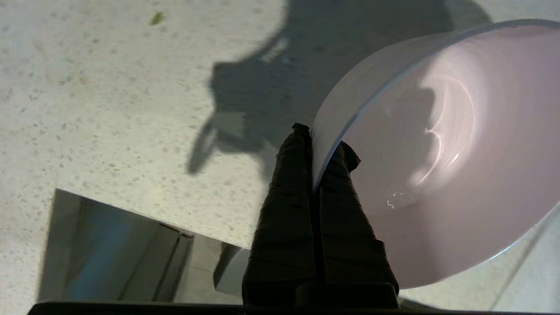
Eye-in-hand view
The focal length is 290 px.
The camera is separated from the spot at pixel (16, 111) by 6.8 in.
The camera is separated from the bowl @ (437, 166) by 7.2 in.
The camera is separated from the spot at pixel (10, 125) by 6.9 in.
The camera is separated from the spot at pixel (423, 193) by 7.5 in.
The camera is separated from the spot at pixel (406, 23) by 6.5 in.
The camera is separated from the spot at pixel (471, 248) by 6.7 in.
